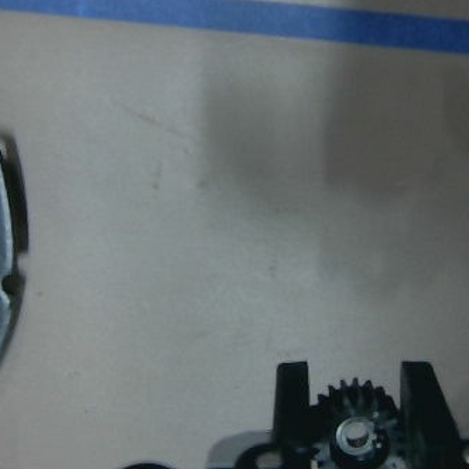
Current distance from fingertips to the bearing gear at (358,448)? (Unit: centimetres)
About 1.7 centimeters
